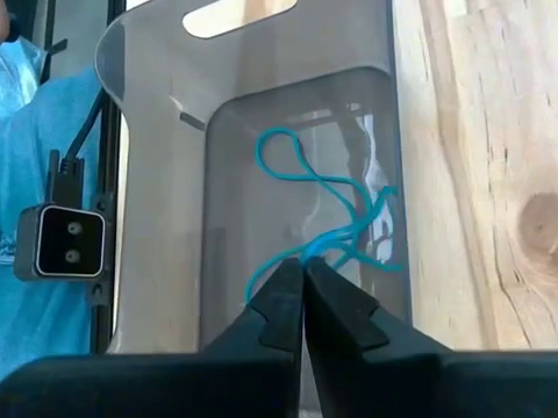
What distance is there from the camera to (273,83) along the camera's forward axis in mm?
218

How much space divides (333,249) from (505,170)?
0.084m

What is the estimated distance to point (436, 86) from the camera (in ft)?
0.603

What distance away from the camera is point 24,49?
1998 millimetres

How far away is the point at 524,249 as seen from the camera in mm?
157

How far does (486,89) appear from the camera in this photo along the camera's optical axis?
0.174 m

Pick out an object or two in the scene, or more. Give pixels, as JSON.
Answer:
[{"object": "teal rubber band", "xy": [323, 237]}]

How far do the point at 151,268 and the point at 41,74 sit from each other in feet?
7.368

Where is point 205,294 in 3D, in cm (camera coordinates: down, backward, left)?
(5.0, -22.0, 4.3)

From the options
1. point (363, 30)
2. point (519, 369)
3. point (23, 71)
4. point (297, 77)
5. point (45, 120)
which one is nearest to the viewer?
point (519, 369)

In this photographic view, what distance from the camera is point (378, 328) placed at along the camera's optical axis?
6.5 centimetres

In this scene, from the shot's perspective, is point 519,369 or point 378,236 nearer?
point 519,369

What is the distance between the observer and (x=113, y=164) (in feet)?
0.910

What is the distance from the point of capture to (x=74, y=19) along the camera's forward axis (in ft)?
6.409

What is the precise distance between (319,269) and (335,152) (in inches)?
4.61

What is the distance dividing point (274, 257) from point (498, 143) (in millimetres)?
119

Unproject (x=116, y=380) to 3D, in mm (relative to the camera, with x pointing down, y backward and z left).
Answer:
(15, -33, 15)

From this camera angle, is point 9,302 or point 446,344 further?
point 9,302
